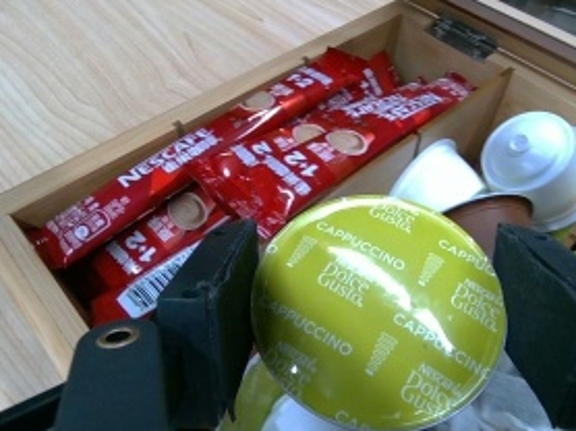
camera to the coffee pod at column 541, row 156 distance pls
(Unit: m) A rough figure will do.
0.18
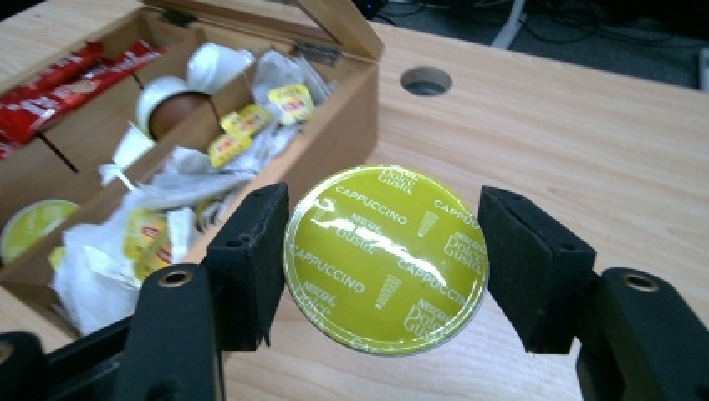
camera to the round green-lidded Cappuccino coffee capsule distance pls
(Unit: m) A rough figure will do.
0.08
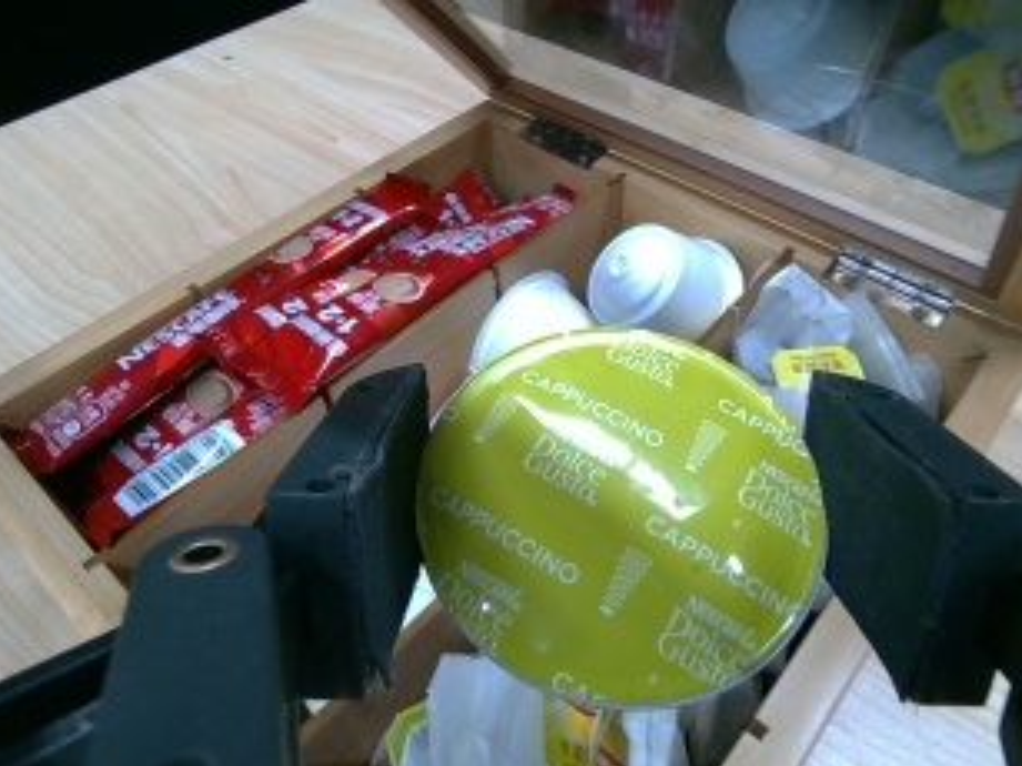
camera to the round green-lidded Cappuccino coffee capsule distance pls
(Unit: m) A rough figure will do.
0.08
